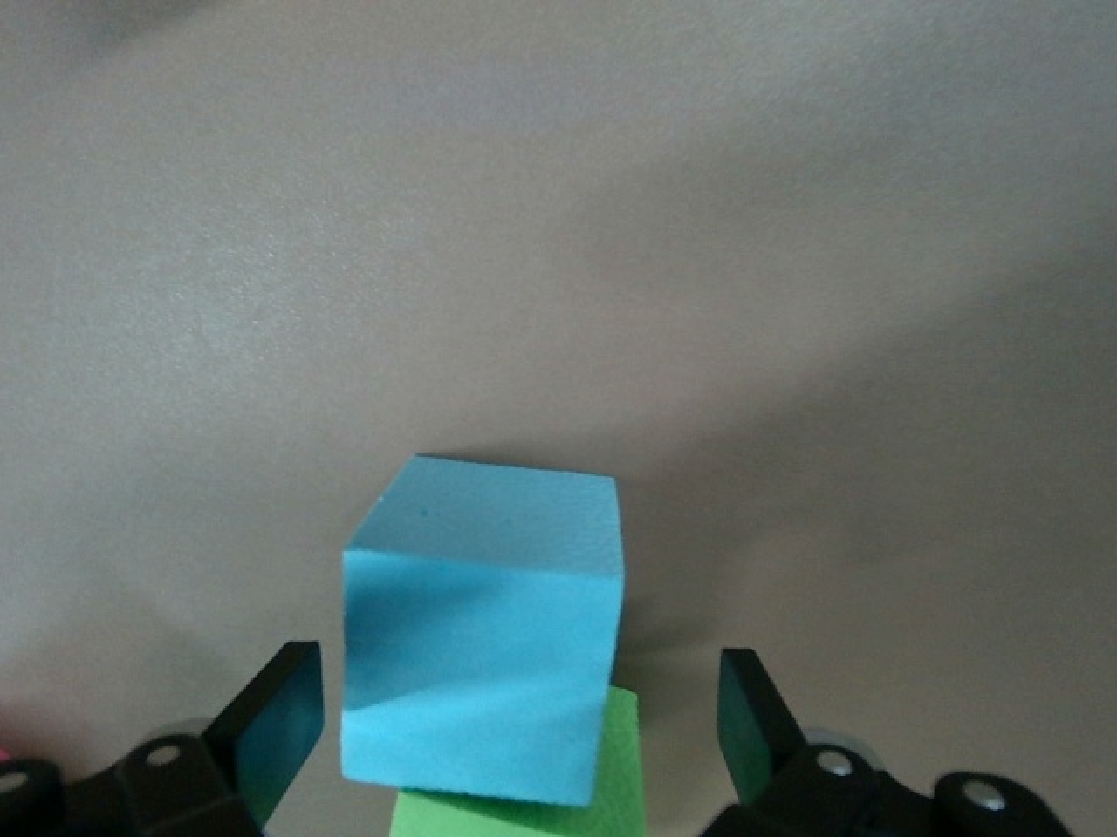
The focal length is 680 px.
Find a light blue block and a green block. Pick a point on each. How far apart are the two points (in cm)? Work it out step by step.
Light blue block: pixel (484, 628), depth: about 14.1 cm
Green block: pixel (524, 811), depth: about 15.9 cm
Offset across the image: about 5.0 cm
Depth offset = 15.9 - 14.1 = 1.8 cm
Straight-line distance = sqrt(offset across the image^2 + depth offset^2) = sqrt(5.0^2 + 1.8^2) = 5.3 cm
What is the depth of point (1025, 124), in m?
0.163
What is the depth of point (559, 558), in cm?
14.4
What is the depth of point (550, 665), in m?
0.142
